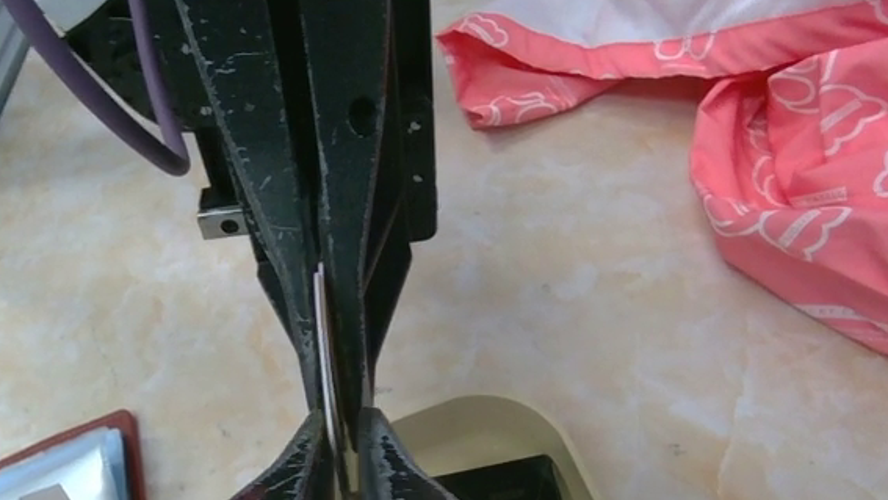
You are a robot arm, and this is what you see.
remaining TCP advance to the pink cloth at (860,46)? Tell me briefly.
Roughly 19.5cm.
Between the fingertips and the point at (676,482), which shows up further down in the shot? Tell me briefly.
In the shot, the point at (676,482) appears further down.
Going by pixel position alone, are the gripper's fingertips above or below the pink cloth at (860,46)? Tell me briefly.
In the picture, the gripper's fingertips are below the pink cloth at (860,46).
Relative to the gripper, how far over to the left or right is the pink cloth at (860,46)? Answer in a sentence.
My estimate is 21.5cm right.
